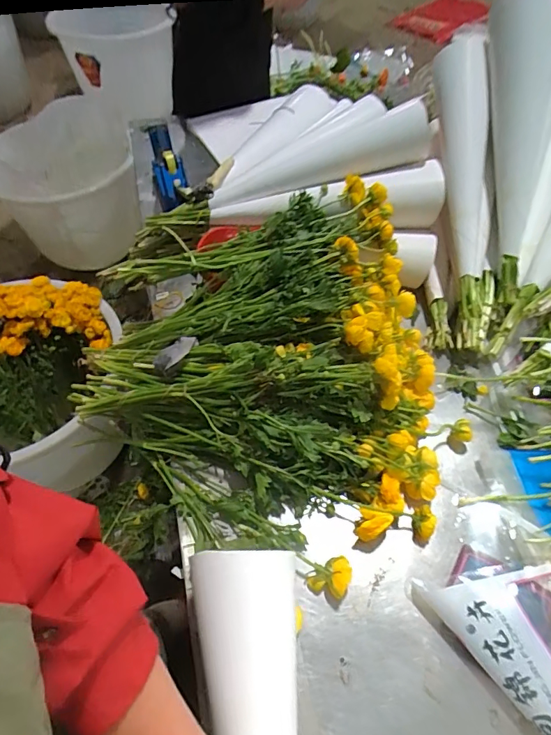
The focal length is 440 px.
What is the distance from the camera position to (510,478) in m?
0.594

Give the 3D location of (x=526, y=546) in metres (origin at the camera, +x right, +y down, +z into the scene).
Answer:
(0.310, 0.221, 0.548)

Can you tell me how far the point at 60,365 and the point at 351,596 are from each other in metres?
1.116

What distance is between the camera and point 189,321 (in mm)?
688

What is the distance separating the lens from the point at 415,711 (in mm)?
465

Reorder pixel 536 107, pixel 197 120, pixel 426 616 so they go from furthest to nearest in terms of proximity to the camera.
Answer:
pixel 197 120, pixel 536 107, pixel 426 616

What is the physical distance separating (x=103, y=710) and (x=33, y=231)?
76.09 inches

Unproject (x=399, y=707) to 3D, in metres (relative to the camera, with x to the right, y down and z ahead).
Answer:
(0.131, 0.358, 0.468)

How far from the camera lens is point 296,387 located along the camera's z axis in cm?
57.6

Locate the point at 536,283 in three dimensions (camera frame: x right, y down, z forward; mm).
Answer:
(418, -135, 713)

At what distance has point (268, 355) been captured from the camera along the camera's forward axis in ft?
1.908

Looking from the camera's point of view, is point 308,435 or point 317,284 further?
point 317,284

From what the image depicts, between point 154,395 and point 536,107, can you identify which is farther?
point 536,107

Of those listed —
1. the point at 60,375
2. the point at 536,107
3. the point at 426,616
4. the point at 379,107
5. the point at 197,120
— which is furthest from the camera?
the point at 60,375

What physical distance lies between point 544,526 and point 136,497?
44.86 inches

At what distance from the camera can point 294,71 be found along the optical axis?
1.611 meters

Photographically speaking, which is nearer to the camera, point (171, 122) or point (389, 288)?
point (389, 288)

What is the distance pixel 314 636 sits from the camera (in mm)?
505

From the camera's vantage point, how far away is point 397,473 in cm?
57.7

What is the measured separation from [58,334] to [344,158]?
91.7 cm

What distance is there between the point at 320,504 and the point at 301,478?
53mm

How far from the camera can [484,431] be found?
65.1 centimetres

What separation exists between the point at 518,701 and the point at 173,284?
0.785 m
